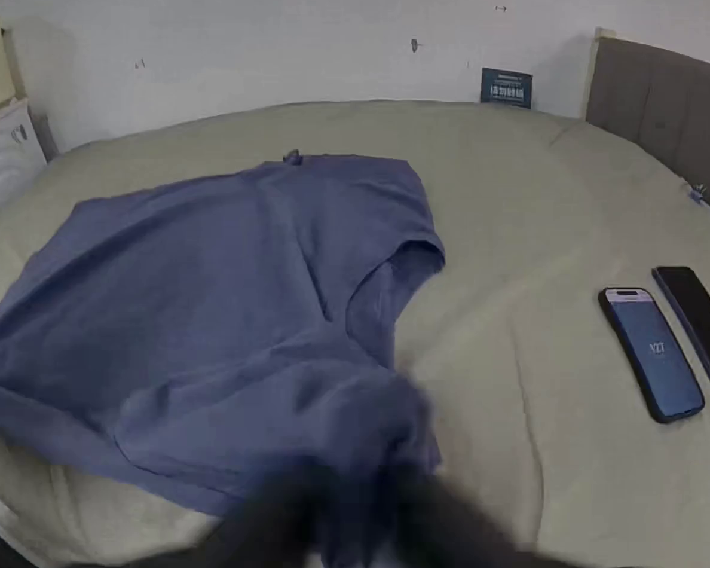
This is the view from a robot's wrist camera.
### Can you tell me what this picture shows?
A blue garment is spread out on a beige-covered surface, with two phones lying off to the right and a pale wall behind.

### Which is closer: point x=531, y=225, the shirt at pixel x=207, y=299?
the shirt at pixel x=207, y=299

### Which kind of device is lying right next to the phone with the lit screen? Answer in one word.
Phone

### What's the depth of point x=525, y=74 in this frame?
~907 mm

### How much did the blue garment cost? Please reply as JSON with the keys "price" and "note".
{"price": null, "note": "The photo can't show what the garment cost."}

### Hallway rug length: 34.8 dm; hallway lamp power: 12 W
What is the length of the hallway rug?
The hallway rug is 34.8 dm long.

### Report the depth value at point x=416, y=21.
~851 mm

